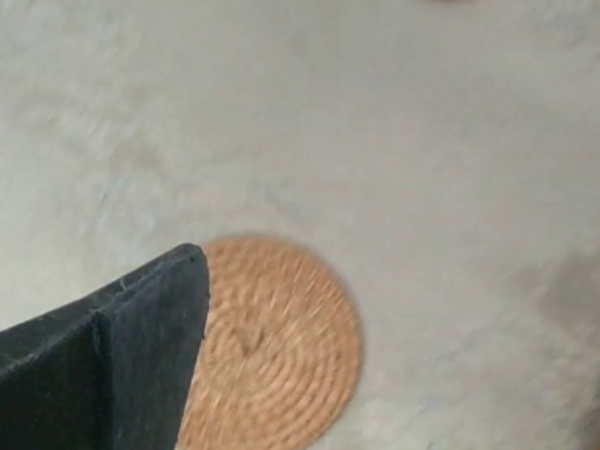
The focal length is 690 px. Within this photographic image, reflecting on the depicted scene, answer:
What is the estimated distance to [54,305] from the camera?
305 mm

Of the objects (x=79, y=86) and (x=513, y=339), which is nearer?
(x=79, y=86)

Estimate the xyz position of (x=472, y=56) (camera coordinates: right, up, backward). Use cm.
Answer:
(8.5, 8.3, -32.6)

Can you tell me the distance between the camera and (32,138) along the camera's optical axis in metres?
0.304

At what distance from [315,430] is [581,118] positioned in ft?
0.654

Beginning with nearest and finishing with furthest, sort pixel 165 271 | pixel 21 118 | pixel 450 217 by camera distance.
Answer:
pixel 165 271
pixel 21 118
pixel 450 217

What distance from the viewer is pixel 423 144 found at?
32.3 cm

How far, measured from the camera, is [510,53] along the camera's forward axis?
0.328 meters

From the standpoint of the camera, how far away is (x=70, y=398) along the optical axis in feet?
0.320

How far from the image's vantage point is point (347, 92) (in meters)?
0.319

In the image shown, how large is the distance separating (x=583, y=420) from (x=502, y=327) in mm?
65

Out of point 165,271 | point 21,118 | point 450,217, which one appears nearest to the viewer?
point 165,271

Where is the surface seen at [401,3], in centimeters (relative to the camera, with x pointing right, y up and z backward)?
(4.9, 10.6, -32.2)

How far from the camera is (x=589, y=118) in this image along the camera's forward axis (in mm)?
332

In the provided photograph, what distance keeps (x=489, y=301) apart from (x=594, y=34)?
0.149 metres

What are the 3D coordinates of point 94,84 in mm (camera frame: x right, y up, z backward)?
(-85, 60, -307)

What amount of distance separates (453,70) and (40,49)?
0.598ft

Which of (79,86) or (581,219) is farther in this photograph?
(581,219)

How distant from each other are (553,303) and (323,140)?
0.139 m

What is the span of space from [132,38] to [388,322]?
0.556ft

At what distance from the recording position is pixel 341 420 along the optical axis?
1.043 ft

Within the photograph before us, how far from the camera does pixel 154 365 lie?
0.126 meters
